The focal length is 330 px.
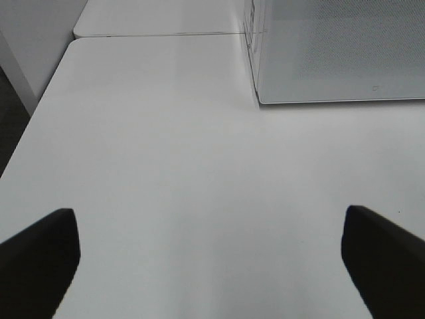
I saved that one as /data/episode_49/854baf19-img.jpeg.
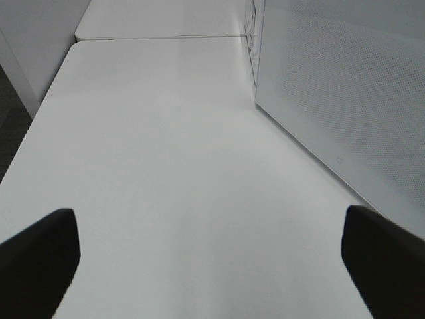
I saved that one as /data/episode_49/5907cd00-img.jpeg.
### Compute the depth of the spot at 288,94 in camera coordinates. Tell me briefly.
39.7 centimetres or so.

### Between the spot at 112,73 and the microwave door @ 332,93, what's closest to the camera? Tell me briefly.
Should be the microwave door @ 332,93.

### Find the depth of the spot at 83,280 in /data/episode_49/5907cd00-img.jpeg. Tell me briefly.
Maybe 30.1 centimetres.

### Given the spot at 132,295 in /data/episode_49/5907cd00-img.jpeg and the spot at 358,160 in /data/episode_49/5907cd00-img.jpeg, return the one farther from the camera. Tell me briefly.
The spot at 358,160 in /data/episode_49/5907cd00-img.jpeg is deeper.

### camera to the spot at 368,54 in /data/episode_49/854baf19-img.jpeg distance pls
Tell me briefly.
42.2 centimetres, roughly.

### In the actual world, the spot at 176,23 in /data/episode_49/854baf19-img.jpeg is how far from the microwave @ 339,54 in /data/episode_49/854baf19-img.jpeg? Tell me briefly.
Somewhere around 37.7 centimetres.

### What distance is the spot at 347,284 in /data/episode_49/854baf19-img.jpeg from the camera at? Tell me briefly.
Estimated at 31.6 centimetres.

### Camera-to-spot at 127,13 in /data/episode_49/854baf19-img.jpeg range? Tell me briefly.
It's roughly 72.7 centimetres from the lens.

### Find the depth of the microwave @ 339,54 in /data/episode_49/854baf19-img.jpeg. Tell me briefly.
I'd estimate 42.3 centimetres.

